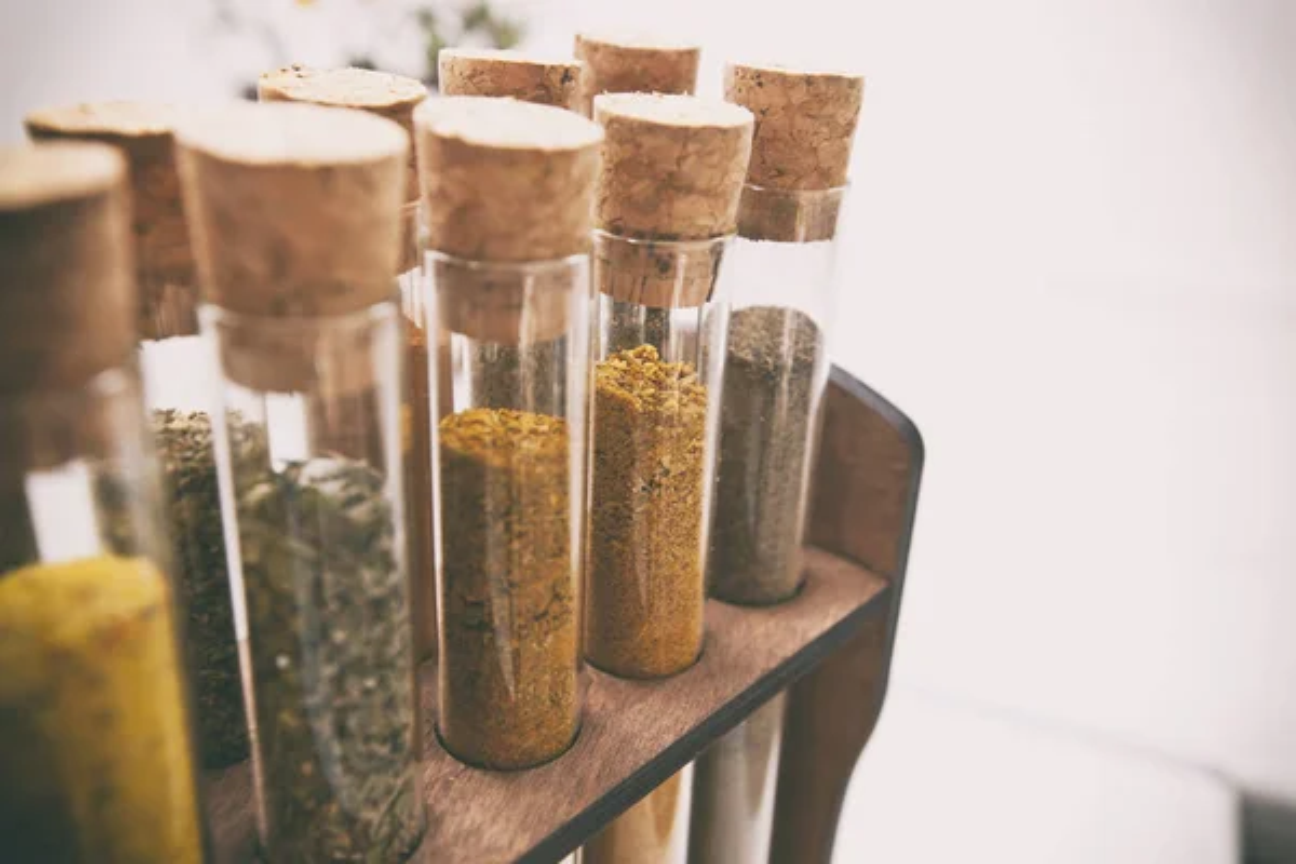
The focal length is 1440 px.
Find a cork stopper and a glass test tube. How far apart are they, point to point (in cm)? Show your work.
Cork stopper: pixel (292, 223), depth: about 17.6 cm
Glass test tube: pixel (303, 480), depth: about 19.5 cm
Gap across the image: about 3.2 cm
Depth gap = 19.5 - 17.6 = 1.9 cm
Total distance = sqrt(gap across the image^2 + depth gap^2) = sqrt(3.2^2 + 1.9^2) = 3.7 cm
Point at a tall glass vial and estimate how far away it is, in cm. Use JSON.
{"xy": [513, 415], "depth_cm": 22.2}
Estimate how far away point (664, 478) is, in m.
0.246
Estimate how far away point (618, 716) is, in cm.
24.9
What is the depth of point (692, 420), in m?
0.246
